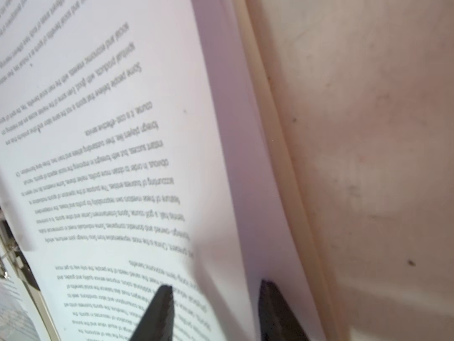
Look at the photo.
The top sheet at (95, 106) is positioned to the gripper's left.
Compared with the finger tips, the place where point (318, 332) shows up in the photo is lower.
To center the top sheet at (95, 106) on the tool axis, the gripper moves 49 mm to the left and 45 mm up.
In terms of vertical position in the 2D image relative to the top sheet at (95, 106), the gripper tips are further down.
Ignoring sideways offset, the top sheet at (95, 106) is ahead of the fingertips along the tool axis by 51 mm.
